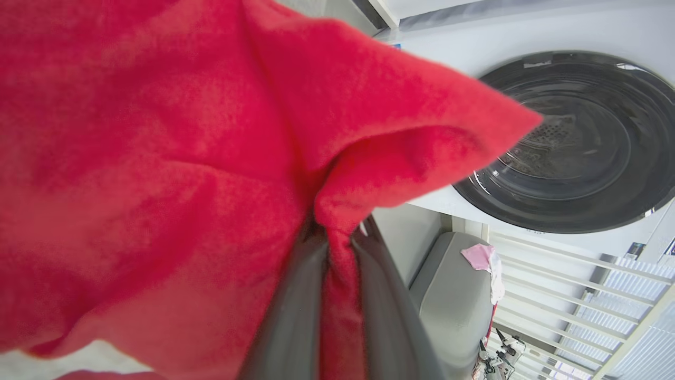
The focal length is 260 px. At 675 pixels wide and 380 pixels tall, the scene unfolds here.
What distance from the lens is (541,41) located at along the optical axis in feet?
1.39

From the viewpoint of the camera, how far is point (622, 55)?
364 mm

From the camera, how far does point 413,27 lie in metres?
0.55
